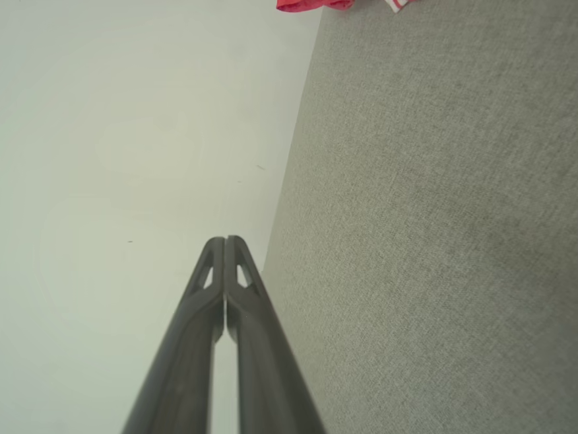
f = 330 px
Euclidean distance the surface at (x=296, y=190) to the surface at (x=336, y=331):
18 centimeters
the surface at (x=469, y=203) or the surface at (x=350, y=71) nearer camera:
the surface at (x=469, y=203)
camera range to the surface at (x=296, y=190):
38 centimeters
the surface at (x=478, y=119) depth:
17 centimeters
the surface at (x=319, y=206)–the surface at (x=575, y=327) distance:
21 centimeters
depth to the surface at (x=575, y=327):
12 centimeters
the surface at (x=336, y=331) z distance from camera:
26 centimeters
